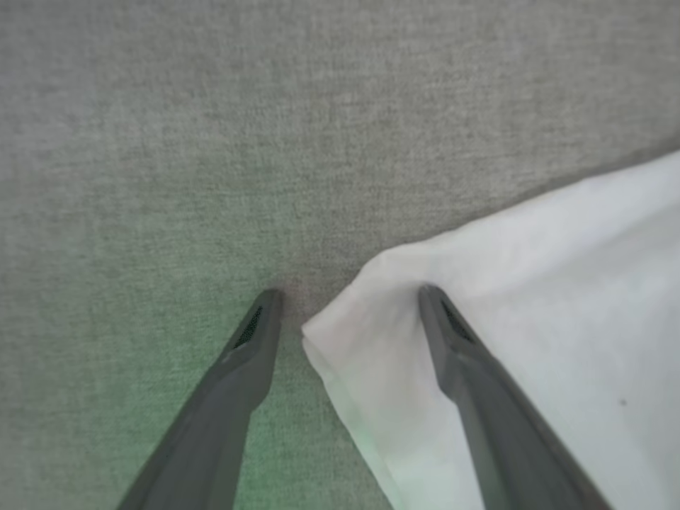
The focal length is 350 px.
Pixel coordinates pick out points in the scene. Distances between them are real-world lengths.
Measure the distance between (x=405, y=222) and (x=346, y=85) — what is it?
0.143ft

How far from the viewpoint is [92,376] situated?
107 millimetres

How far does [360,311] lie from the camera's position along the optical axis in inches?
3.98

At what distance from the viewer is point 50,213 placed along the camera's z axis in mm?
103

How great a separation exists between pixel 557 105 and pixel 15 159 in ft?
0.534

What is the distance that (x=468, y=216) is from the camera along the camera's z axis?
0.102 m

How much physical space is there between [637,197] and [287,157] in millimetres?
104

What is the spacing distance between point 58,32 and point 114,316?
86 mm

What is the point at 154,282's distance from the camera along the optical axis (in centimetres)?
10.4

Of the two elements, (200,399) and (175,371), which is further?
(175,371)

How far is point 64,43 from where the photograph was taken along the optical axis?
100mm

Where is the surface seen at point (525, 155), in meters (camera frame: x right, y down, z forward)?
(0.055, -0.030, 0.101)

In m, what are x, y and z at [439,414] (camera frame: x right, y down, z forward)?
(0.030, 0.047, 0.103)

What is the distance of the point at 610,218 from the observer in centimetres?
9.8

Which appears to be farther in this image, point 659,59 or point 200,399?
point 659,59

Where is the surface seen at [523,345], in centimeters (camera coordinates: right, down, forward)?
(5.6, 2.7, 10.4)

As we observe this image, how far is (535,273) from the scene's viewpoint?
0.100m

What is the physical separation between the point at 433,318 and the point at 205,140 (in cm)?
8.1

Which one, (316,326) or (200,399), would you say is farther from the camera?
(316,326)

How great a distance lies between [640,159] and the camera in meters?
0.101

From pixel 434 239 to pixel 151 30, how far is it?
10.3 cm
